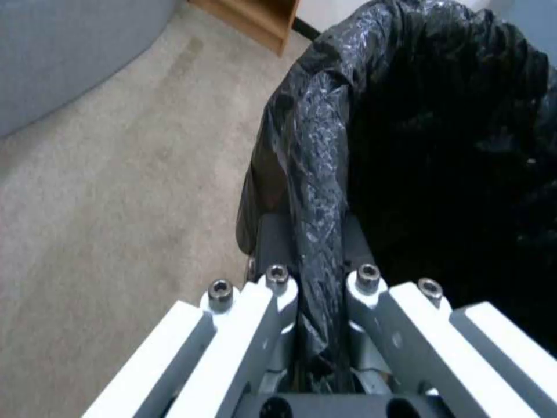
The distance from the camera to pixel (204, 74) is 0.88 meters.
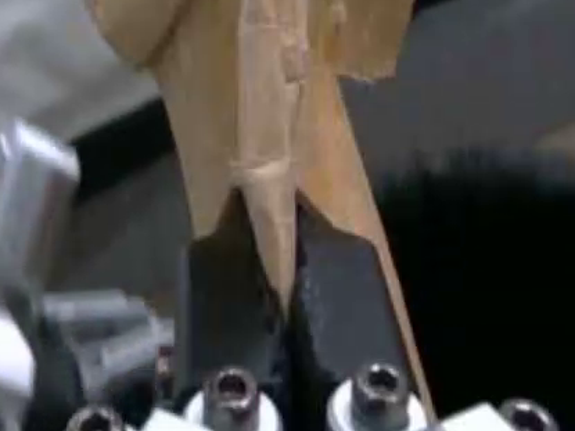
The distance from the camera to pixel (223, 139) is 0.14 meters.
